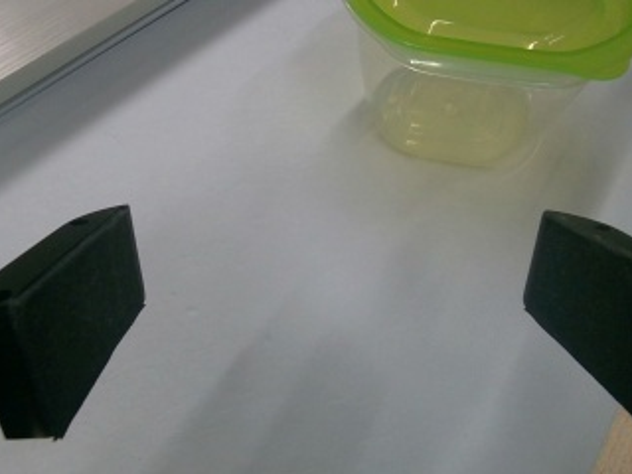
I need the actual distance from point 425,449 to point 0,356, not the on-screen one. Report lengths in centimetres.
10.7 cm.
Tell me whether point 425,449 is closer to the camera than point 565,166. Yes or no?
Yes.
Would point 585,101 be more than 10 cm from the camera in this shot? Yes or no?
Yes.
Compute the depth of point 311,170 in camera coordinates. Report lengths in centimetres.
17.9 cm.
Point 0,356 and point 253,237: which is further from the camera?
Point 253,237.
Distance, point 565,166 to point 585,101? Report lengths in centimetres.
4.5 cm.
